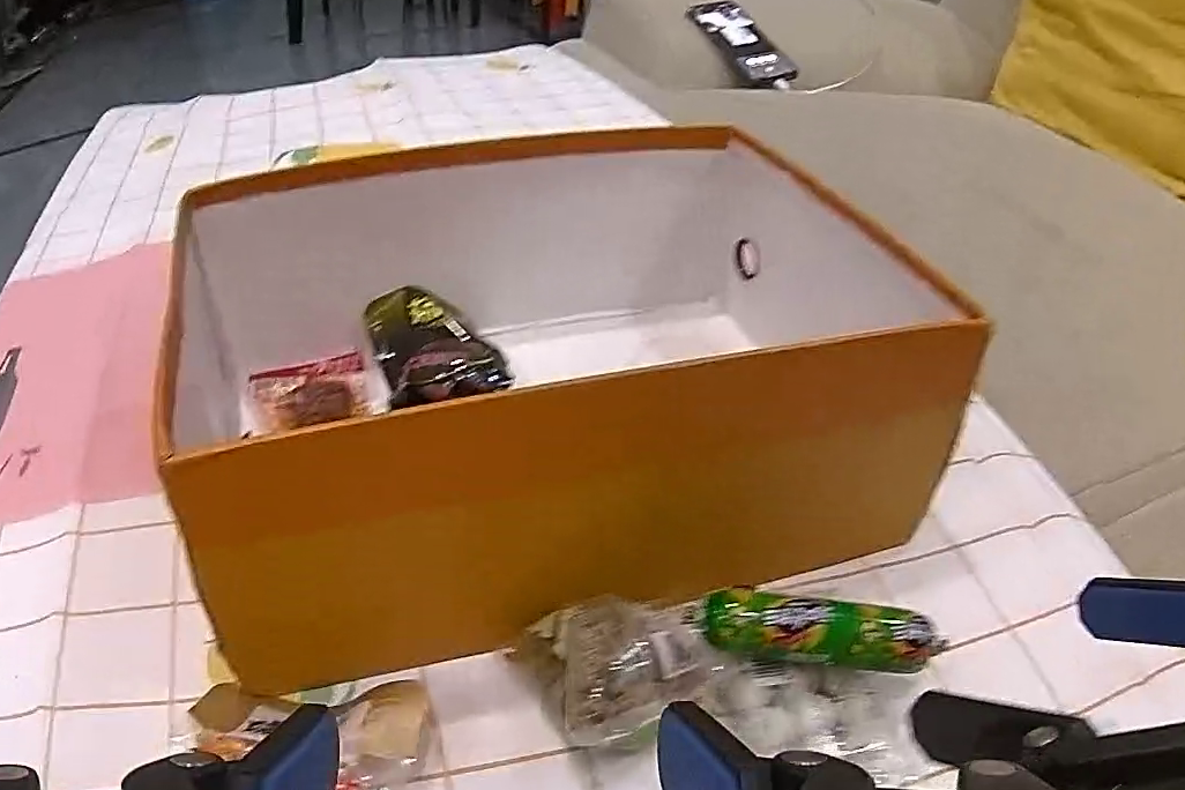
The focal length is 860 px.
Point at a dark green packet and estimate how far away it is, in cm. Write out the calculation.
Position in the image: (437, 347)
Edge pixels: (377, 362), (472, 331)
Span in the image = √((472 - 377)² + (362 - 331)²) = 100 px
Real span ≈ 5.0 cm
Distance = focal length × real span / span in the image = 860 × 5.0 / 100 = 43.0 cm
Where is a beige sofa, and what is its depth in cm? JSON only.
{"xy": [1130, 300], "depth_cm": 53.2}
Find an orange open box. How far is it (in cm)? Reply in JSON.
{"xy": [564, 531], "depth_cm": 28.4}
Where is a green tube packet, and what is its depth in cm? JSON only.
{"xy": [824, 630], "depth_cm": 27.6}
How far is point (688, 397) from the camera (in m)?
0.26
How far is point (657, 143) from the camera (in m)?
0.42
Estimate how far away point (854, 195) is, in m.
0.65
